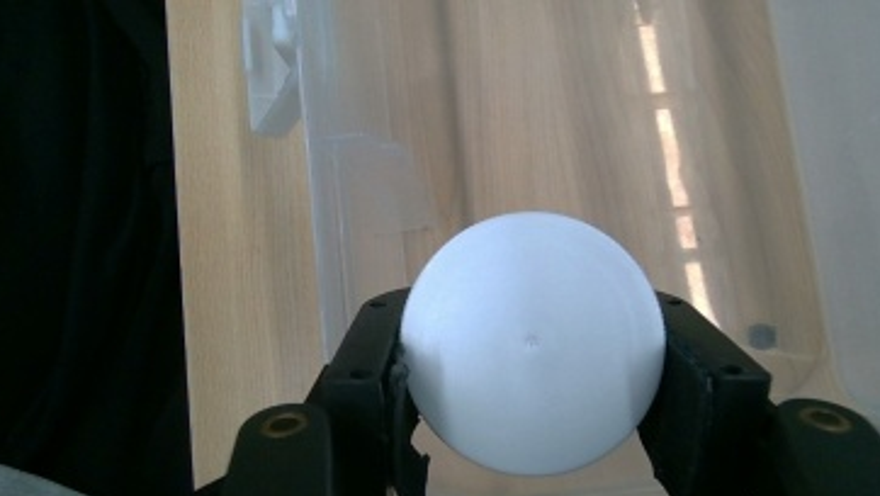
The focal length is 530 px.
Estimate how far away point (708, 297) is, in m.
0.227
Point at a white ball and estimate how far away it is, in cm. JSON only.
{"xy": [533, 358], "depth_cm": 8.2}
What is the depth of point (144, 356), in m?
0.261
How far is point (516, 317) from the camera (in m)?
0.083
